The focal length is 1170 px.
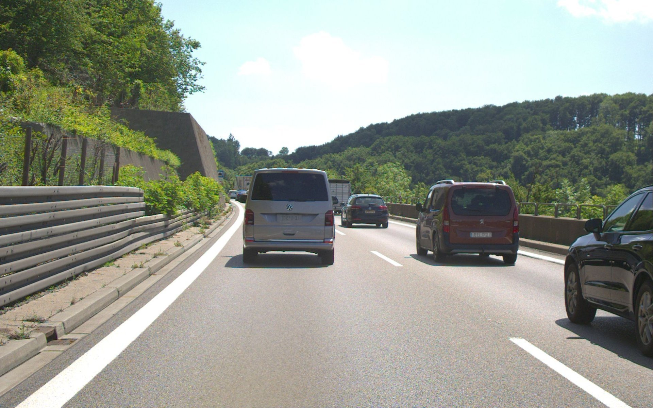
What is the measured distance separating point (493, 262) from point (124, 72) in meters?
49.8

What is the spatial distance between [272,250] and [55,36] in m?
47.9

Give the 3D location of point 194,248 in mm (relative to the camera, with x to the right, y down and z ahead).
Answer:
(-3111, 1149, 27935)

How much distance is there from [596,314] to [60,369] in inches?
246

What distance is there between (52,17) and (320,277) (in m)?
47.6

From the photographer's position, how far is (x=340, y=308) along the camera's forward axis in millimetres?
14968

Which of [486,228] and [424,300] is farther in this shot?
[486,228]

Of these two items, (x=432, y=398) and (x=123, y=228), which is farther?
(x=123, y=228)

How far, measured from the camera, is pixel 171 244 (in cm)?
2784

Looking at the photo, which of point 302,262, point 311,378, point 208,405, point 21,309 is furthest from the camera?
point 302,262

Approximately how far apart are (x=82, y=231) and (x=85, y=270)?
868mm

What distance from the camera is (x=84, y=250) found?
16.7 metres

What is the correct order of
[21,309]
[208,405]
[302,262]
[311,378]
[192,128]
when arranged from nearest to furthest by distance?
1. [208,405]
2. [311,378]
3. [21,309]
4. [302,262]
5. [192,128]

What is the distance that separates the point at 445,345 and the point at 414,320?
236cm

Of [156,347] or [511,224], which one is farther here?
[511,224]

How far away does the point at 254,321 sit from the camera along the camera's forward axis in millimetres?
13383

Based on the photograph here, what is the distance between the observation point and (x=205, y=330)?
12534mm

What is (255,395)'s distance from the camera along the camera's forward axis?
878 cm

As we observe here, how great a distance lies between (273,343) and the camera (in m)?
11.7

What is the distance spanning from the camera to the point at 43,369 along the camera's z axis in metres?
9.75

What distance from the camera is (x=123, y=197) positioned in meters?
20.8

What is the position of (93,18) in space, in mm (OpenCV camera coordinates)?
(-12740, -9941, 64324)

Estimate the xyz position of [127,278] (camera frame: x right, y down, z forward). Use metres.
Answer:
(-3.01, 1.20, 17.79)
